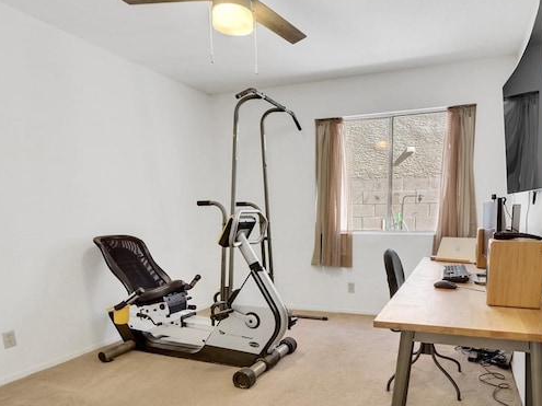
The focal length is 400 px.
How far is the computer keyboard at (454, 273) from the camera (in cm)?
241.2
